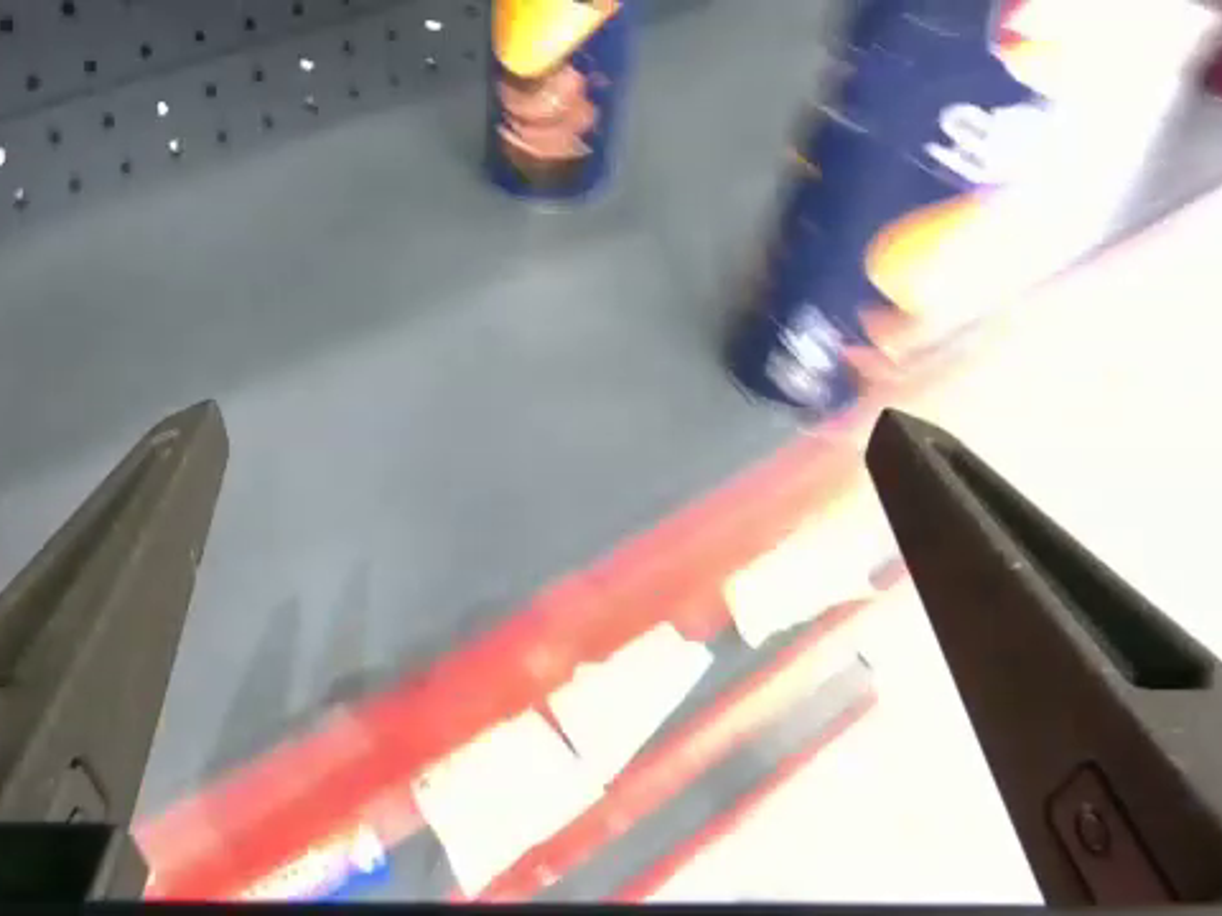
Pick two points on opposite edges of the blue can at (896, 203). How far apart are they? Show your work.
True span ≈ 5.4 cm
Endpoints: (800, 167), (966, 230)
Apparent span = √((966 - 800)² + (230 - 167)²) = 178 px
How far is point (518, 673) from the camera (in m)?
0.27
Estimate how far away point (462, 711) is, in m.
0.26
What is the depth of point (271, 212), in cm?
40.5
